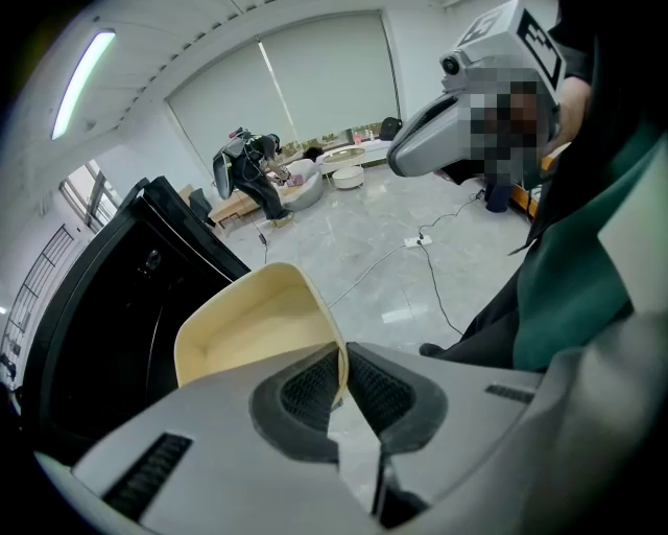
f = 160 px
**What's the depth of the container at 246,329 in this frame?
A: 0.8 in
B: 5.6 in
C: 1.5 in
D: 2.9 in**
B: 5.6 in

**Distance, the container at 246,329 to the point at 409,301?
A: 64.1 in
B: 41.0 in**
B: 41.0 in

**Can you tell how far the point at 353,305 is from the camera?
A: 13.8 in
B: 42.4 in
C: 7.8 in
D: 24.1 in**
B: 42.4 in

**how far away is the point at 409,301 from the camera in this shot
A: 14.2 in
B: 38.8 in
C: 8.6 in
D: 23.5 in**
B: 38.8 in

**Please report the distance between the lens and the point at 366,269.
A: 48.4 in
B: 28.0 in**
A: 48.4 in

